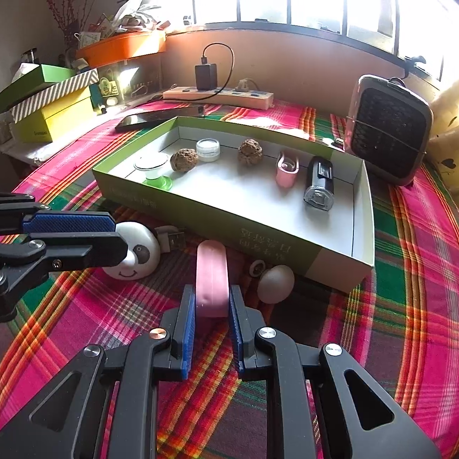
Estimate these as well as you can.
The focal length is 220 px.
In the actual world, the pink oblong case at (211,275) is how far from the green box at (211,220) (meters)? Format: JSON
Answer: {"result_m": 0.042}
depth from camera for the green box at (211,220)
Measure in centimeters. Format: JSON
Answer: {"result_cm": 14.4}
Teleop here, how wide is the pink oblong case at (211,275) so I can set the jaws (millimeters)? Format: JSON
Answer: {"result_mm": 18}
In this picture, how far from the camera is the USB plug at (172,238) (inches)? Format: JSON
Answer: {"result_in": 6.2}
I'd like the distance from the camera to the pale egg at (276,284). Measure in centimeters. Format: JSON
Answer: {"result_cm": 11.7}
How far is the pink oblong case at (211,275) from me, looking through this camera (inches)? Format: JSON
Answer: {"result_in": 4.6}
